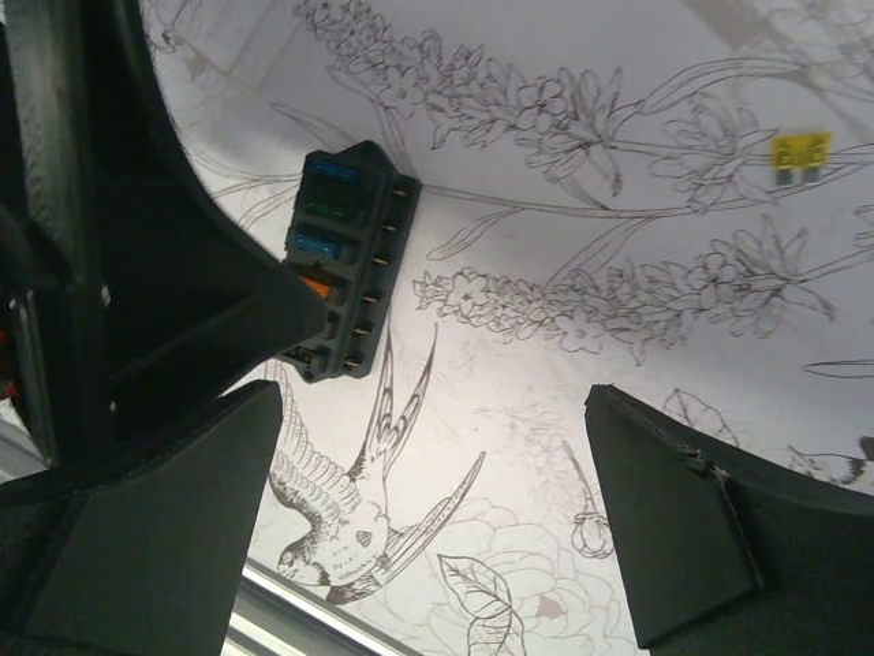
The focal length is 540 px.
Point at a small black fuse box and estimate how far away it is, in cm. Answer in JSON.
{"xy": [357, 204], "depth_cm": 21.5}
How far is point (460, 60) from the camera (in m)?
0.230
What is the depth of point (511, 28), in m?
0.224
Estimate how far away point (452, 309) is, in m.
0.243
